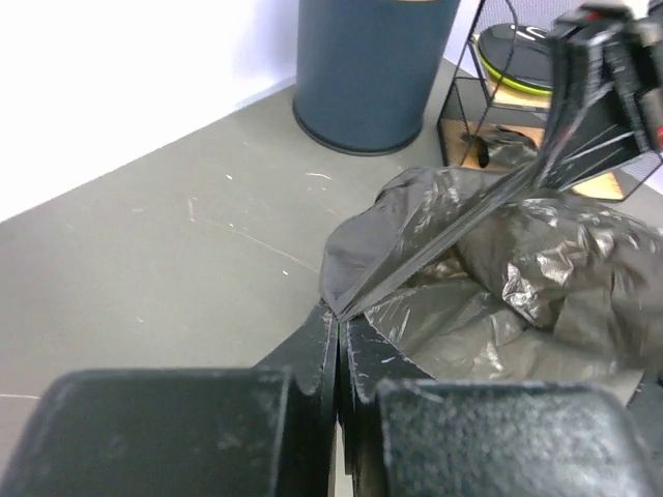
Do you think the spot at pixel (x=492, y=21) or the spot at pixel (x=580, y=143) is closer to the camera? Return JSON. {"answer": "spot at pixel (x=580, y=143)"}
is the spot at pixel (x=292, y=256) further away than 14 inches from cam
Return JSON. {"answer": true}
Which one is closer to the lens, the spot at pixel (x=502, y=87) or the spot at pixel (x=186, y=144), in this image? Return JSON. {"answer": "spot at pixel (x=502, y=87)"}
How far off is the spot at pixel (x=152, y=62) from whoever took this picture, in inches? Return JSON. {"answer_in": 22.3}
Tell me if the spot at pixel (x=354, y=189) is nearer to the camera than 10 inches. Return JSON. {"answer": false}
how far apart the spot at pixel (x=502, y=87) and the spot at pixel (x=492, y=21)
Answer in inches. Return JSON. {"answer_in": 5.3}
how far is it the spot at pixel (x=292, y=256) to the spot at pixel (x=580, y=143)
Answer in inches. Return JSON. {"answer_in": 14.2}
